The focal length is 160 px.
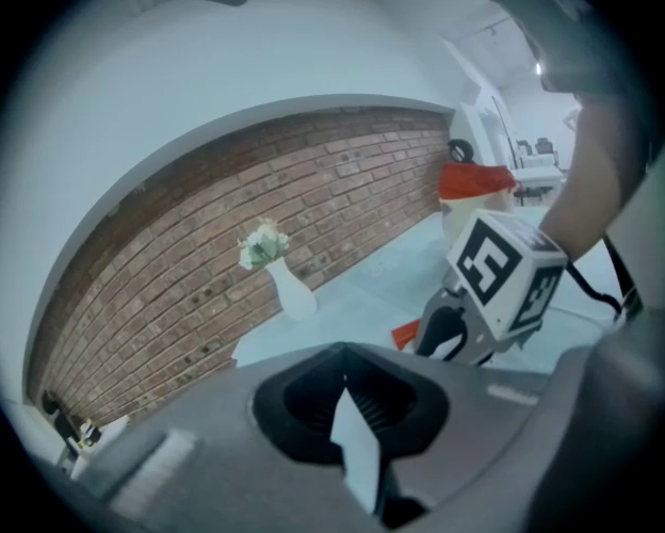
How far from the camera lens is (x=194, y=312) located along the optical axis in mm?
470

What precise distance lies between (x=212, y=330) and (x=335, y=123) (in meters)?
0.990

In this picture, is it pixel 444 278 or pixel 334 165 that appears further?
pixel 334 165

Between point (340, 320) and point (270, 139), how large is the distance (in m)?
0.672

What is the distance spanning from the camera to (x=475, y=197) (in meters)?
0.232

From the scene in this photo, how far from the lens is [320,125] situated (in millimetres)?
541

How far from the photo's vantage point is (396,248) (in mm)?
656

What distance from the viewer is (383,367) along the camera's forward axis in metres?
0.073

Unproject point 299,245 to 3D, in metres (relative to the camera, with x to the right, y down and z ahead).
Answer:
(-0.123, -0.079, 0.594)

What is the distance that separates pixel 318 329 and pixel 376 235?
19.96 inches

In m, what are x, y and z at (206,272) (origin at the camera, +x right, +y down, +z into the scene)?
(-0.438, 0.021, 0.475)

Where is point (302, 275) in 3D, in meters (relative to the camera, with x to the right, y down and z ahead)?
(-0.117, 0.035, 0.613)

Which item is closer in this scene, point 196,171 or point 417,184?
point 196,171

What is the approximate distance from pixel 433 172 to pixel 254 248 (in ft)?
3.631

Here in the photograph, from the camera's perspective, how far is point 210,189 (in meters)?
0.440

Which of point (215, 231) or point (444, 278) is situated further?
point (215, 231)

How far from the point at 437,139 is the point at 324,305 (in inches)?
51.98

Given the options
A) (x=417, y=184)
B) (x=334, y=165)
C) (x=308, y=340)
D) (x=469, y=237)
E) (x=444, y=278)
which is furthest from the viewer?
(x=417, y=184)

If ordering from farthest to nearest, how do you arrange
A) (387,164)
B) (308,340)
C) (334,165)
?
(387,164), (334,165), (308,340)

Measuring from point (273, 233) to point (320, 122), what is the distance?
21.54 inches

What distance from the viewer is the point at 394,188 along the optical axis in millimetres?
730

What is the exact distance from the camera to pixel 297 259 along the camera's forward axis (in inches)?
23.52

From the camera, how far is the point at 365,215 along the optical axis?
684 mm
